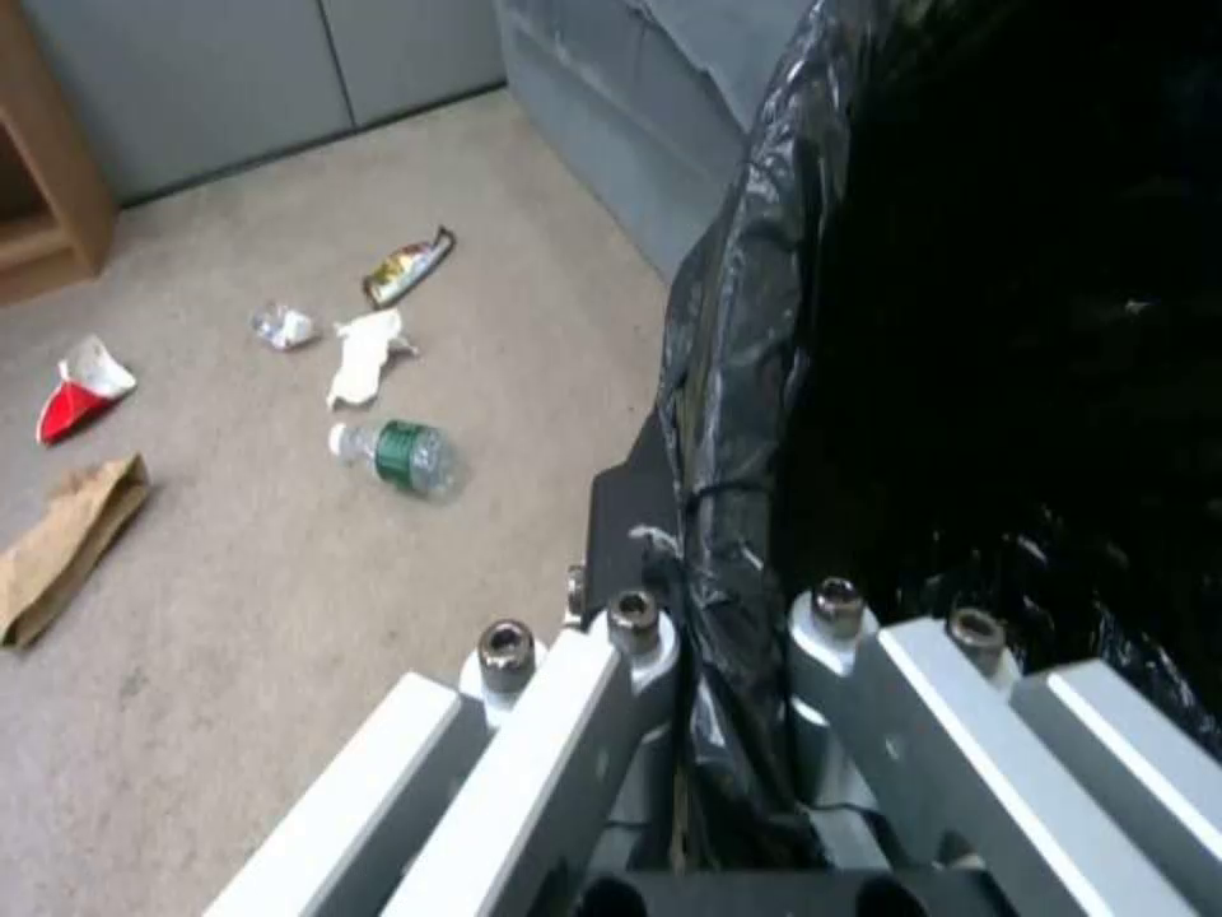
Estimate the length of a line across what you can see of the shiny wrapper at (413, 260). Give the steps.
True span ≈ 18.5 cm
Edge pixels: (368, 301), (448, 230)
Span in the image = √((448 − 368)² + (301 − 230)²) = 107 px
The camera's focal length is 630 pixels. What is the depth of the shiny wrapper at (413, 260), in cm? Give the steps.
Depth = focal length × true span ÷ span in the image = 630 × 18.5 ÷ 107 = 108.9 cm
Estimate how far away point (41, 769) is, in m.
0.575
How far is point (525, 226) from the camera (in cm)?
113.6
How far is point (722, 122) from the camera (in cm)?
61.3
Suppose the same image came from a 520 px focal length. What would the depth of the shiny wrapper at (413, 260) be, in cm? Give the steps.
Depth = focal length × true span ÷ span in the image = 520 × 18.5 ÷ 107 = 89.9 cm
